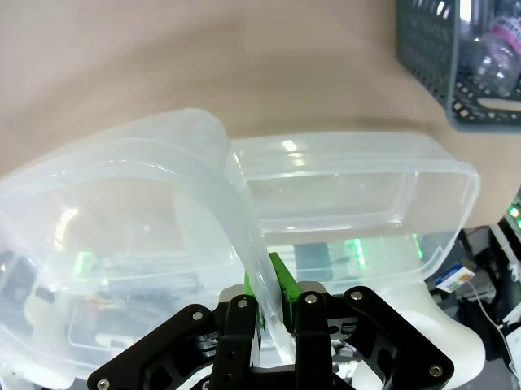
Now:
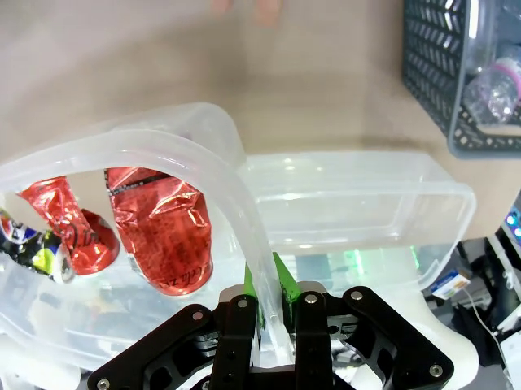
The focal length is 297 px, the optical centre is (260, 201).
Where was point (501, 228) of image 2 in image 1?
[504, 219]
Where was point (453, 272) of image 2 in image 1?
[457, 265]
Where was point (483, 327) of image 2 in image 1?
[488, 321]
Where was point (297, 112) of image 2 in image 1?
[289, 91]
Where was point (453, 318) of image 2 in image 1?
[457, 312]
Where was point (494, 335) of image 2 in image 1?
[499, 328]
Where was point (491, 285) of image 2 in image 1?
[495, 278]
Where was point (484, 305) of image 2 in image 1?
[489, 298]
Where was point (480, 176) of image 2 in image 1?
[483, 159]
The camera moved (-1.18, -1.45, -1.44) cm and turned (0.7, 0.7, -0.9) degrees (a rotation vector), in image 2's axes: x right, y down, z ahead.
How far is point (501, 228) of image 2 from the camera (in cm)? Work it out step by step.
Match in image 1: (504, 219)
Lens distortion: too large to triangulate
Estimated depth ≈ 164.4 cm
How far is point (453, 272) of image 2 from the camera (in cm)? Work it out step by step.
Match in image 1: (457, 265)
Lens distortion: too large to triangulate
Estimated depth ≈ 135.8 cm
